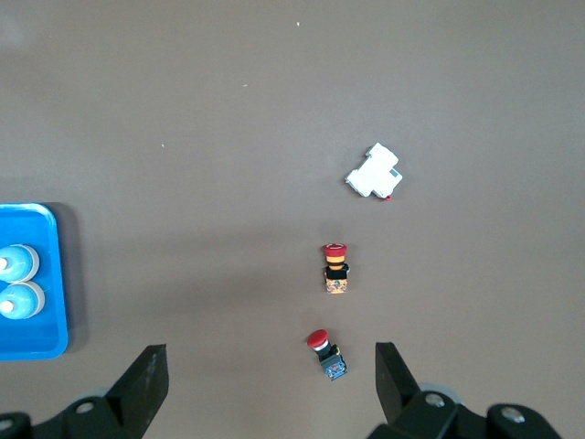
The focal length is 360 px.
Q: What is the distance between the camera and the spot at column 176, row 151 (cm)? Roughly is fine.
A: 58 cm
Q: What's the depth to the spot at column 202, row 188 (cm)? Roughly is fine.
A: 59 cm
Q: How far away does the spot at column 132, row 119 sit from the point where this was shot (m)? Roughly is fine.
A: 0.58 m
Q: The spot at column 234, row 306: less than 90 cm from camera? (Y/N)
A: Y
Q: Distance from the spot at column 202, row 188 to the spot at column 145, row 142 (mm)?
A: 120 mm
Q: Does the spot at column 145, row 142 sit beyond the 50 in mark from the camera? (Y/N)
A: N
